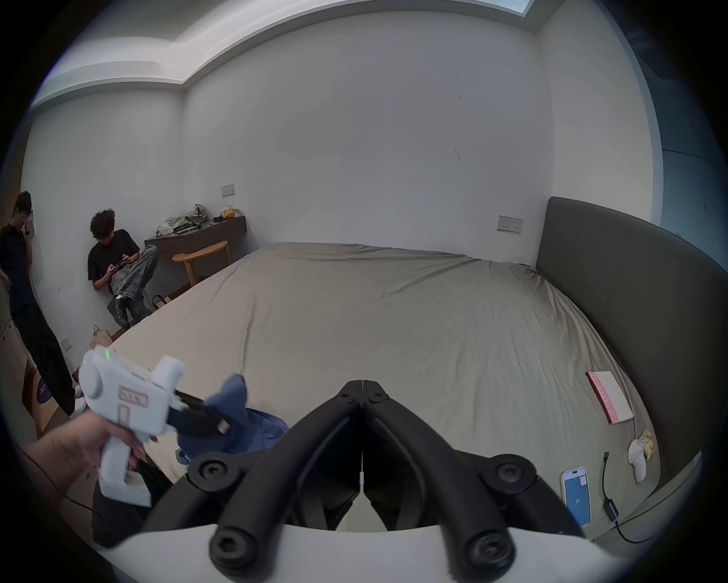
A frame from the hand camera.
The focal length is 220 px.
Along the camera's viewing axis, pixel column 272, row 261 is 123.1 cm out.
For pixel column 309, row 215 versus pixel column 473, row 228, the deeper object is pixel column 309, row 215.
Between pixel column 294, row 433 and pixel column 405, row 304, the one that comes first in depth is pixel column 294, row 433.
When pixel column 275, row 321 and pixel column 443, row 293 are compared by distance to the camera, the closer is pixel column 275, row 321.
The 3D distance between pixel column 275, row 321 and pixel column 272, row 261 comes to 65.6 cm.
The 3D distance between pixel column 309, row 215 and pixel column 443, row 293 comes to 109.1 cm.
